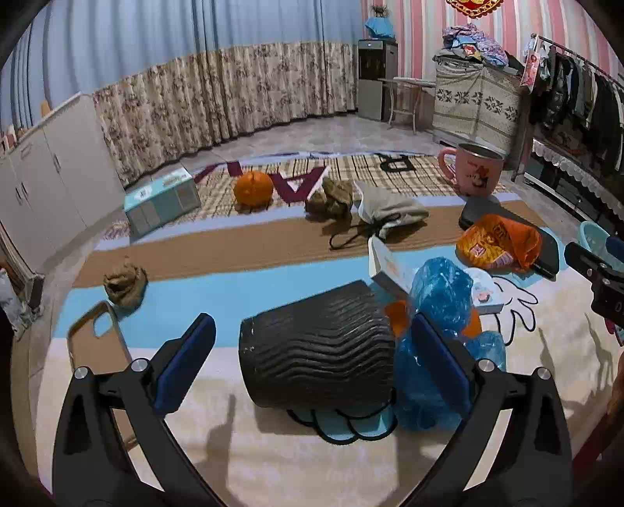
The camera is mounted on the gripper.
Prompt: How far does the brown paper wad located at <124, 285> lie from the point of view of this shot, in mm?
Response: 178

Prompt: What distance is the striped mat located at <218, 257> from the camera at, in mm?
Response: 237

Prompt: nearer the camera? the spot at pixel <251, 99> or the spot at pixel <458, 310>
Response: spot at pixel <458, 310>

